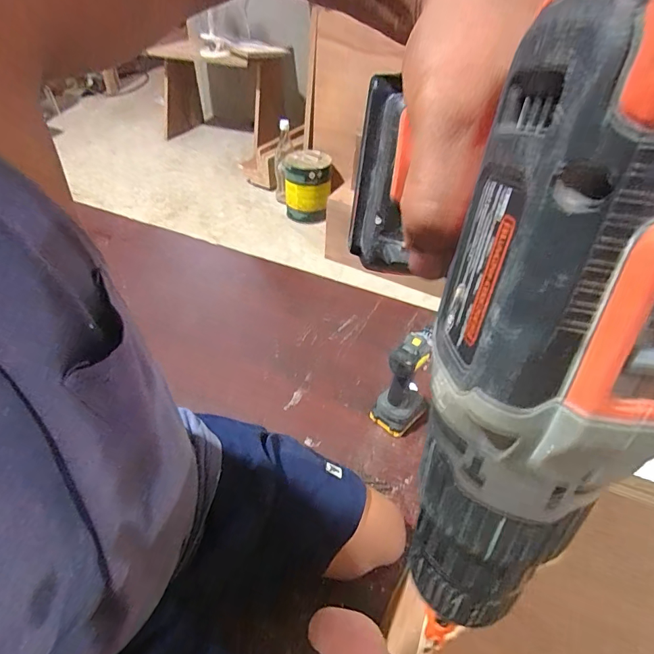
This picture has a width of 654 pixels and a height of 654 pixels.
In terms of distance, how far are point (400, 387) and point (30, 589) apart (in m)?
0.66

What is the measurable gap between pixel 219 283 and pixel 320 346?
14.85 inches

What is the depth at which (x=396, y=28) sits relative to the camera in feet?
0.63

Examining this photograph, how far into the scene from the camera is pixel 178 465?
1.194 feet

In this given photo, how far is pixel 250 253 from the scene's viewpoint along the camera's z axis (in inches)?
53.31

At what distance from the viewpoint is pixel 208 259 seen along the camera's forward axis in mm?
1310

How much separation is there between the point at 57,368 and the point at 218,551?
0.37 metres

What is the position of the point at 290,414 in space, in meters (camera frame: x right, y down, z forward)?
(-0.079, 0.187, 0.902)

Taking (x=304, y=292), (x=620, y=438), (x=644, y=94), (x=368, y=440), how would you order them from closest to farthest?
(x=644, y=94) → (x=620, y=438) → (x=368, y=440) → (x=304, y=292)

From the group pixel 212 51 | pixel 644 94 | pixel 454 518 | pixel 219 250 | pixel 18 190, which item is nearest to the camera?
pixel 644 94

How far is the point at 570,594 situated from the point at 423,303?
1086 millimetres

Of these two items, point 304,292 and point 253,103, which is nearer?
point 304,292

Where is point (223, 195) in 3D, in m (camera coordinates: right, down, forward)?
(-0.414, -0.528, 1.695)

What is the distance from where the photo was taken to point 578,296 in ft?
0.25

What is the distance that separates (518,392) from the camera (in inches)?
3.49

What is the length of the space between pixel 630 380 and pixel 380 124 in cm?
20.2

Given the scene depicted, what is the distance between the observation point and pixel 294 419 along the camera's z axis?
89.2 centimetres

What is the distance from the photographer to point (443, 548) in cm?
13.3

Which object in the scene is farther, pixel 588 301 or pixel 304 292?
pixel 304 292

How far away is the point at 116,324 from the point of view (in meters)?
0.24

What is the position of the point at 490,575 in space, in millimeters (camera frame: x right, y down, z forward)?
(48, 74, 125)

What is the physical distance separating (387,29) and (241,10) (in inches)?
84.16

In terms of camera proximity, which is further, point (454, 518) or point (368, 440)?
point (368, 440)
